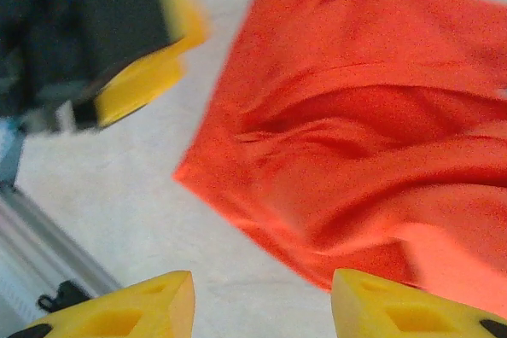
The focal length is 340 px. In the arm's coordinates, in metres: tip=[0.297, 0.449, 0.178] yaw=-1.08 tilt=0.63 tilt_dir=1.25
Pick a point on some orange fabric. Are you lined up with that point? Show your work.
Orange fabric: pixel (359, 120)
Going straight down, the gripper lands at: (362, 205)
Error right in the image ≈ 0.002 m
Error up in the image ≈ 0.058 m
Image right, in the arm's axes = (cos(yaw), sin(yaw)) = (cos(-1.08), sin(-1.08)) = (0.471, -0.882)
Image up, in the arm's axes = (-sin(yaw), cos(yaw)) = (0.882, 0.471)
Move = error right * image right + error up * image up = 0.002 * (0.471, -0.882) + 0.058 * (0.882, 0.471) = (0.052, 0.026) m
Target = tip + move = (0.297, 0.449) + (0.052, 0.026) = (0.349, 0.475) m
Length of the move = sqrt(0.052^2 + 0.026^2) = 0.058 m
Lined up (within 0.02 m)? 0.058 >= 0.02, so no
